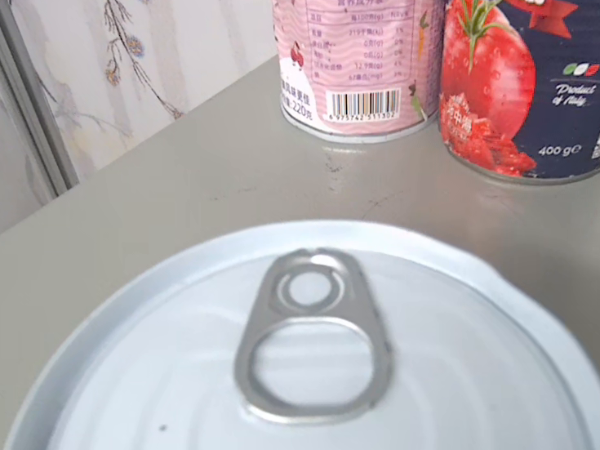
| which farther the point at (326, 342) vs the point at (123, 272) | the point at (123, 272) |
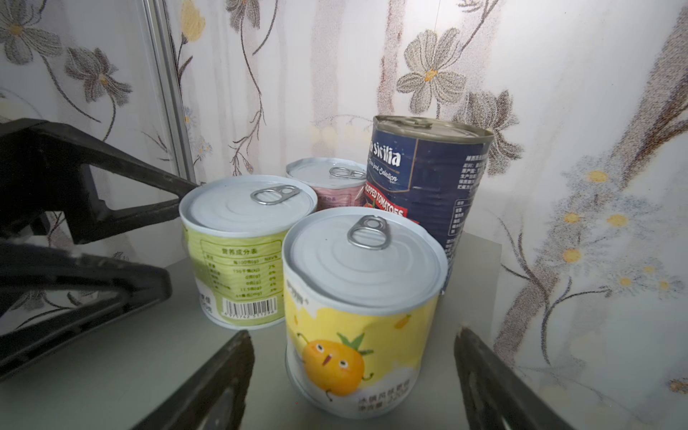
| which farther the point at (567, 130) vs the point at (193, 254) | the point at (567, 130) |
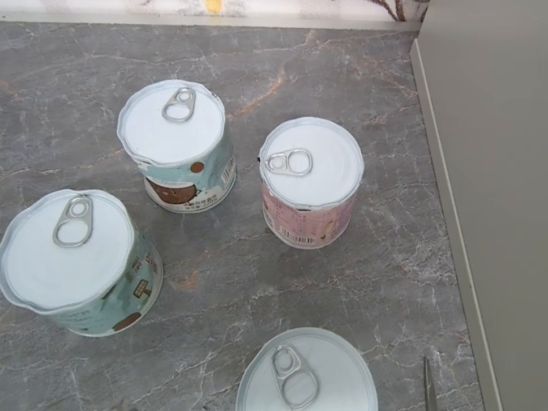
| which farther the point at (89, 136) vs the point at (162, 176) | the point at (89, 136) |
